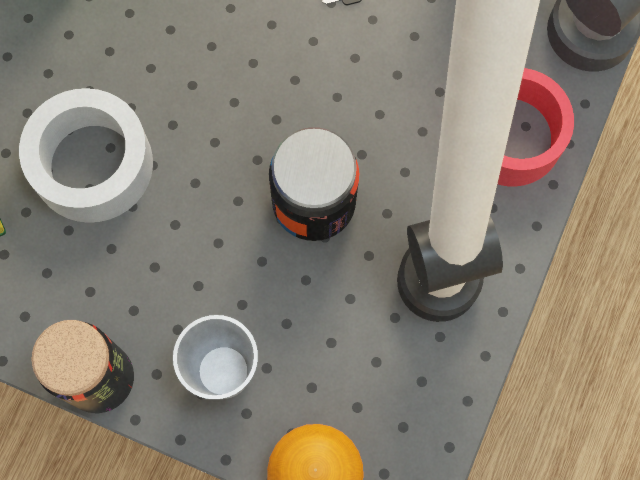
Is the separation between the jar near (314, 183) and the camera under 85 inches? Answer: yes
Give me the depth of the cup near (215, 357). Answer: 38.0 inches
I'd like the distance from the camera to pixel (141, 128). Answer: 38.3 inches
